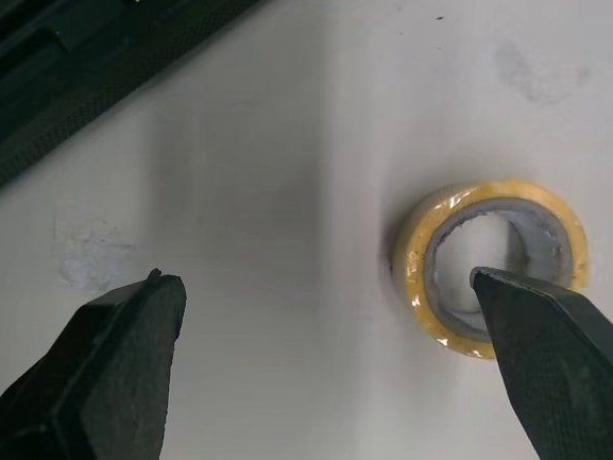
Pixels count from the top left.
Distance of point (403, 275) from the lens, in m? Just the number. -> 0.107
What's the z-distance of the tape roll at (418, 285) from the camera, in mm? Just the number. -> 104
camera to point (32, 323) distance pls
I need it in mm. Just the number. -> 122
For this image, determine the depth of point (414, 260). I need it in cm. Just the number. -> 10.3
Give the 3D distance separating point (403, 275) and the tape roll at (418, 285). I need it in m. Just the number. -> 0.005
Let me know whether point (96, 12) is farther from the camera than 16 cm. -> No
